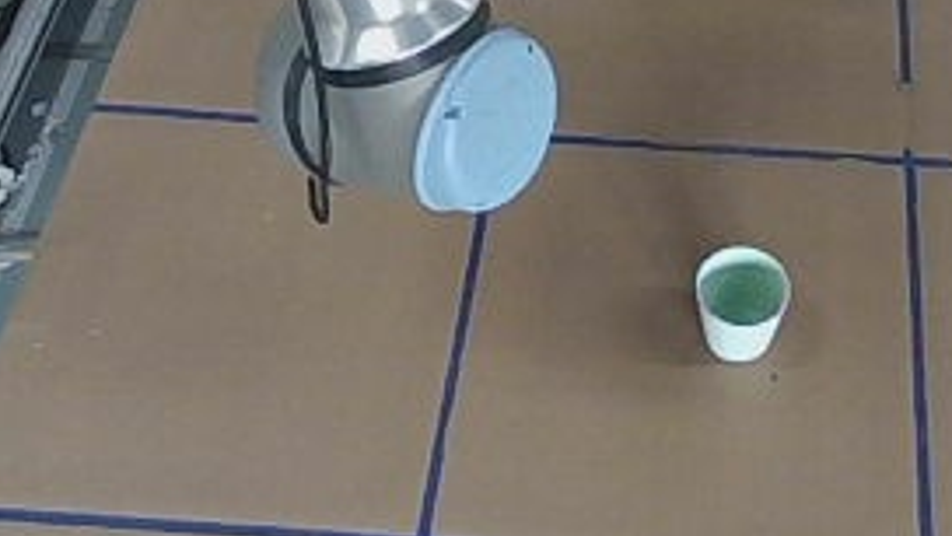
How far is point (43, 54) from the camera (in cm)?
232.0
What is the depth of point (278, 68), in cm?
85.7
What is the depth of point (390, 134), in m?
0.786
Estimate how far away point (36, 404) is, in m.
1.090
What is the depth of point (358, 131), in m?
0.797
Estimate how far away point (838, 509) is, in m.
1.038
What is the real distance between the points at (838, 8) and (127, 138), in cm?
72.2
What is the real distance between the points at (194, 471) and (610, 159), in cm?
45.9
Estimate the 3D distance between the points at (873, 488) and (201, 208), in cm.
66.1
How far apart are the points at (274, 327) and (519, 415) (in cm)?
23.5
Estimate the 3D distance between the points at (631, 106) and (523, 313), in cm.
24.9
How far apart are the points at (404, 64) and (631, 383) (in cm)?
43.4
